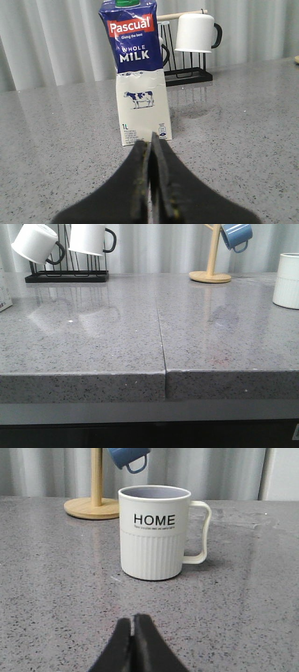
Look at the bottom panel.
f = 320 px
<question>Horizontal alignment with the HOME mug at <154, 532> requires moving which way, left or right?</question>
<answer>Right.</answer>
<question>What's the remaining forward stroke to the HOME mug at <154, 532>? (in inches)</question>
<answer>9in.</answer>
